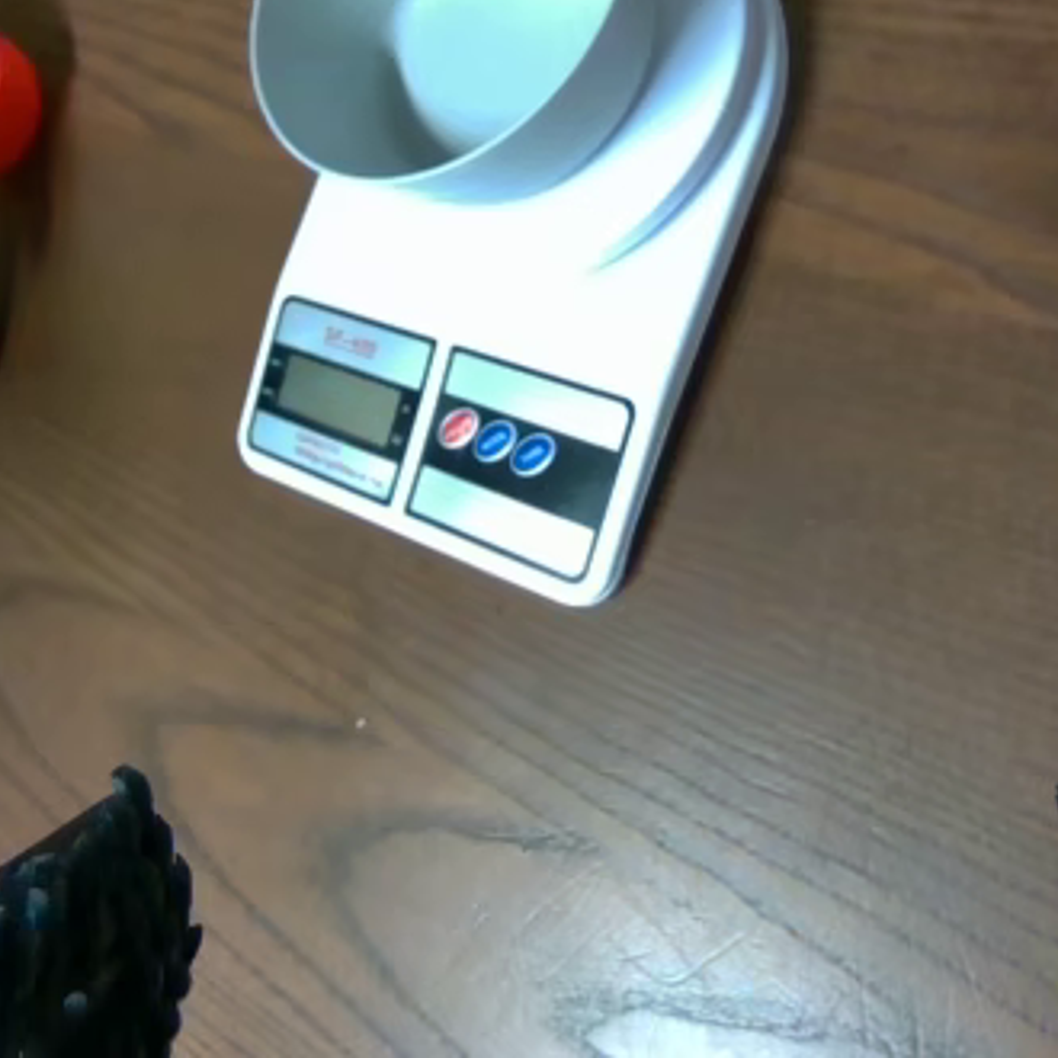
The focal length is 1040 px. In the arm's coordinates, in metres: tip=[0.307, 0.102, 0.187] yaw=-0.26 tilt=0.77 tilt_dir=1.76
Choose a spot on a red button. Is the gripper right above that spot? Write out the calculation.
Red button: pixel (460, 428)
Where the gripper would land: (891, 783)
Error right in the image: about -0.121 m
Error up in the image: about 0.104 m
Image right, in the arm's axes = (cos(yaw), sin(yaw)) = (cos(-0.26), sin(-0.26)) = (0.966, -0.257)
Image up, in the arm's axes = (-sin(yaw), cos(yaw)) = (0.257, 0.966)
Move = error right * image right + error up * image up = -0.121 * (0.966, -0.257) + 0.104 * (0.257, 0.966) = (-0.090, 0.132) m
Goal = tip + move = (0.307, 0.102) + (-0.090, 0.132) = (0.217, 0.234) m
Length of the move = sqrt((-0.090)^2 + 0.132^2) = 0.160 m
Lined up (within 0.02 m)? 0.160 >= 0.02, so no
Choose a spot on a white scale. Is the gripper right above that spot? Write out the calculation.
White scale: pixel (488, 325)
Where the gripper would land: (891, 783)
Error right in the image: about -0.108 m
Error up in the image: about 0.134 m
Image right, in the arm's axes = (cos(yaw), sin(yaw)) = (cos(-0.26), sin(-0.26)) = (0.966, -0.257)
Image up, in the arm's axes = (-sin(yaw), cos(yaw)) = (0.257, 0.966)
Move = error right * image right + error up * image up = -0.108 * (0.966, -0.257) + 0.134 * (0.257, 0.966) = (-0.070, 0.157) m
Goal = tip + move = (0.307, 0.102) + (-0.070, 0.157) = (0.237, 0.259) m
Length of the move = sqrt((-0.070)^2 + 0.157^2) = 0.172 m
Lined up (within 0.02 m)? 0.172 >= 0.02, so no
